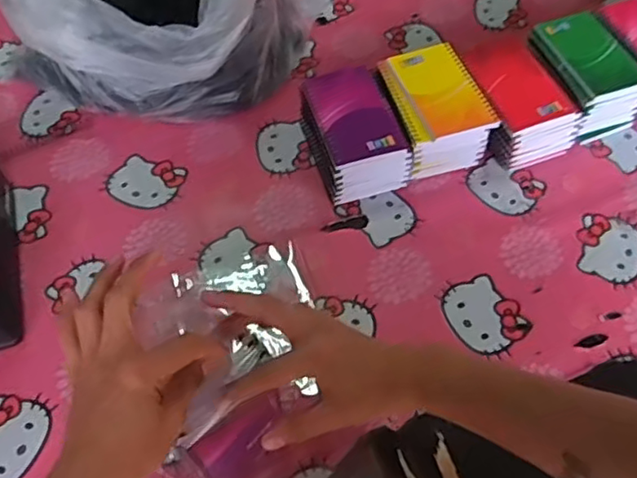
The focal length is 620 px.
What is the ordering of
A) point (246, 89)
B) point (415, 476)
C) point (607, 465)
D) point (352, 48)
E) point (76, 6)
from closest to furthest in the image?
point (607, 465), point (415, 476), point (76, 6), point (246, 89), point (352, 48)

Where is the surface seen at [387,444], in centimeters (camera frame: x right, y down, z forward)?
(6.3, 18.5, 58.4)

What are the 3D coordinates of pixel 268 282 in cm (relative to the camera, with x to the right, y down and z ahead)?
(-5.3, 4.5, 66.1)

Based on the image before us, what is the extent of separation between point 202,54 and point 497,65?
0.345 metres

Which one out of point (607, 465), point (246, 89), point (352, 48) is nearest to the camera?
point (607, 465)

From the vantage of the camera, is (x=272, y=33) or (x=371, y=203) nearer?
(x=371, y=203)

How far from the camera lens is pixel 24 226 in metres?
0.694

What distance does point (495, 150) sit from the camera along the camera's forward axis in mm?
744

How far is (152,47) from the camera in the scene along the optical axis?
0.646 m

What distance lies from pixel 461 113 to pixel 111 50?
1.292 feet

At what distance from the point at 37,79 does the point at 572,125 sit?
2.168 ft

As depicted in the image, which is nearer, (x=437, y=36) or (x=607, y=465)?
(x=607, y=465)

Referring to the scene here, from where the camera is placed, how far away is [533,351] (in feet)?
2.092

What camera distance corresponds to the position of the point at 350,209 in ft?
2.333

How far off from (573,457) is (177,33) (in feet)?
1.701

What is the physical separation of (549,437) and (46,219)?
55.8cm

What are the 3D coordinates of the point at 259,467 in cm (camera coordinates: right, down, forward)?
(-5.2, 20.0, 56.9)

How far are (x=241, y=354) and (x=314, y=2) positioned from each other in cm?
58.1

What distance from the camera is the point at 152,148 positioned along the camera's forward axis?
752 mm

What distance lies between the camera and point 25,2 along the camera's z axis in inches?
26.53

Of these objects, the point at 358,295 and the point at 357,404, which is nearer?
the point at 357,404

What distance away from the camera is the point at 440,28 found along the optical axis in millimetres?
872

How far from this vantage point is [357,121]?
0.669 m
